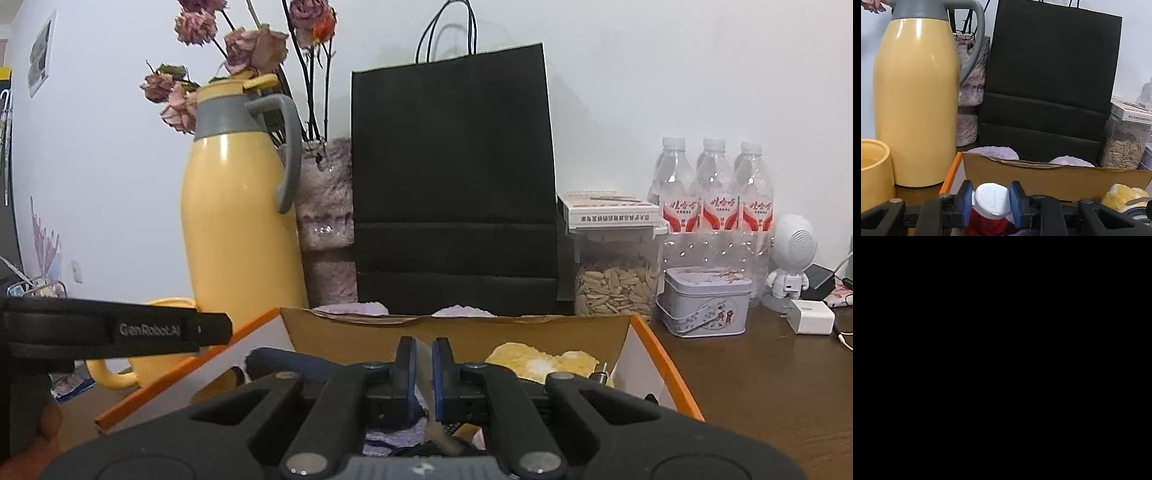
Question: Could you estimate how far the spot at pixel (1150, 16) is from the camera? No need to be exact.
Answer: 458 millimeters

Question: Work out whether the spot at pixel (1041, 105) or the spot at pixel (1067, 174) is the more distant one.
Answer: the spot at pixel (1041, 105)

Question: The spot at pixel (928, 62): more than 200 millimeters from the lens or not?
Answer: yes

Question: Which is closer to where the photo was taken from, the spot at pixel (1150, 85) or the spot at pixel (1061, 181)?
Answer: the spot at pixel (1061, 181)

